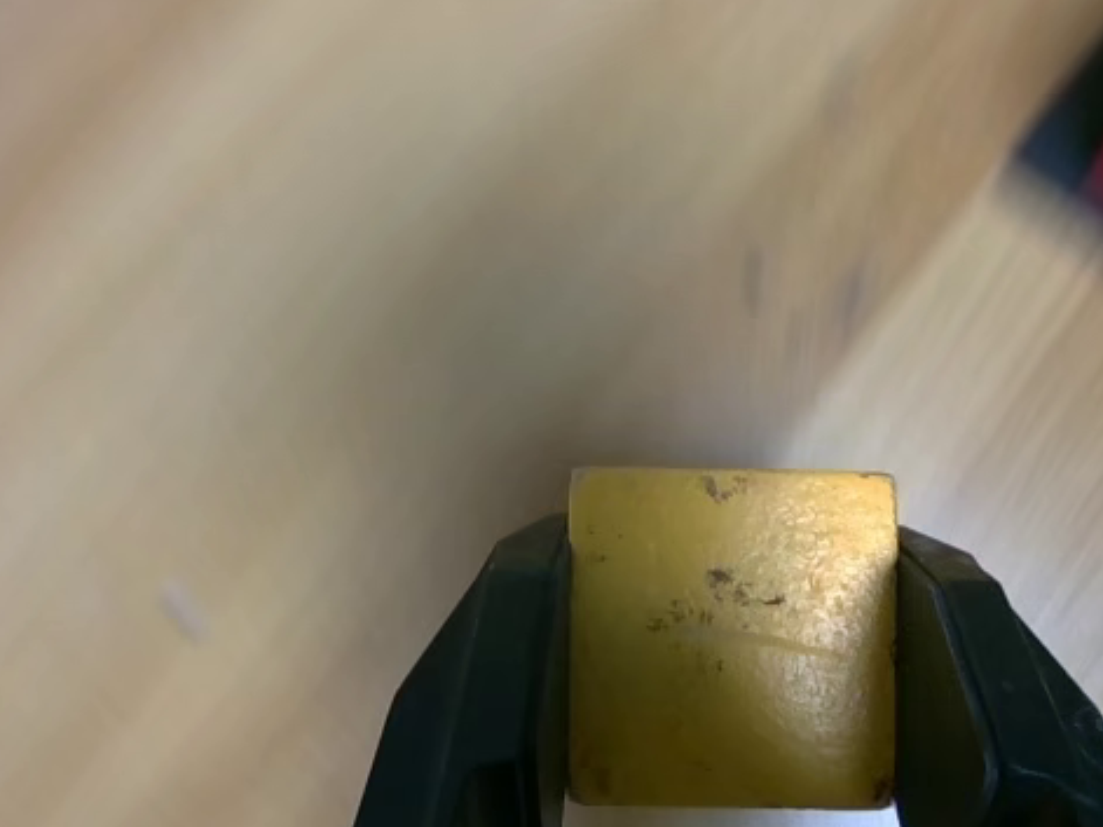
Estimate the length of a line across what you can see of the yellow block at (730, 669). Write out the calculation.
True size ≈ 3.9 cm
Endpoints: (729, 808), (733, 470)
Apparent size = √((733 − 729)² + (808 − 470)²) = 338 px
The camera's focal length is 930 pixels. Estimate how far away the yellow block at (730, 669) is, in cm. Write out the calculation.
Distance from the camera = focal length × true size / apparent size = 930 × 3.9 / 338 = 10.7 cm
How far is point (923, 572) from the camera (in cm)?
10.3
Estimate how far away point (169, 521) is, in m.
0.16
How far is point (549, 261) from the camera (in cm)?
16.5
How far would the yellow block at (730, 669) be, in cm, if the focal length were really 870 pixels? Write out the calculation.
Distance from the camera = focal length × true size / apparent size = 870 × 3.9 / 338 = 10.0 cm
